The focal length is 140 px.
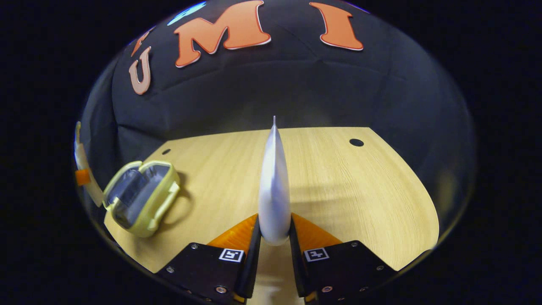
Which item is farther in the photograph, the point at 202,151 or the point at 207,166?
the point at 202,151

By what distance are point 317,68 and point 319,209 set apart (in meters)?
0.456

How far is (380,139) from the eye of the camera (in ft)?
1.360

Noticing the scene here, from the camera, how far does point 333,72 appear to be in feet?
1.099

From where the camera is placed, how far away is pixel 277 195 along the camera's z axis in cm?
9.5

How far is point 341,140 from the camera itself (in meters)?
0.437

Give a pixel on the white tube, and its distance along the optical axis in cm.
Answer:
(274,186), 9.5 cm

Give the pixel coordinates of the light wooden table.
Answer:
(338, 190)

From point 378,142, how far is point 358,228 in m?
0.395

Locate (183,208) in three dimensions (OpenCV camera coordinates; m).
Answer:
(-0.217, 0.147, 0.266)

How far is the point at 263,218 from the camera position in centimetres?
10.3

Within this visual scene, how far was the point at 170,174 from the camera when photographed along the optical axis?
0.937 ft

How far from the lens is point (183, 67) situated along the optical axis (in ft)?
1.038

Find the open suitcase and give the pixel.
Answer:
[144, 197]

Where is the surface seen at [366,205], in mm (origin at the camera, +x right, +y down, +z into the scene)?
(202, 116, 219)

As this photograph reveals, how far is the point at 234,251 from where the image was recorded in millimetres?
65

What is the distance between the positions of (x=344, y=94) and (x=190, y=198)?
618mm

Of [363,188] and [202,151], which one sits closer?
[363,188]

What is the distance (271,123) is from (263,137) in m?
0.078

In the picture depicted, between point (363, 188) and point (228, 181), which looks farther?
point (228, 181)
